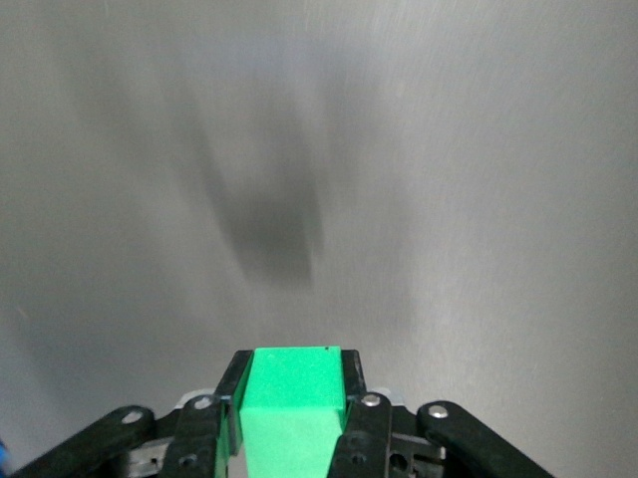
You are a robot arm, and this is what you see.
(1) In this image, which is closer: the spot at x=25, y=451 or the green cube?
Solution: The green cube
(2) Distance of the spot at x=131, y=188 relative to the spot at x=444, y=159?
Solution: About 15.8 centimetres
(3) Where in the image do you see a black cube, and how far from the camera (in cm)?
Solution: Not found
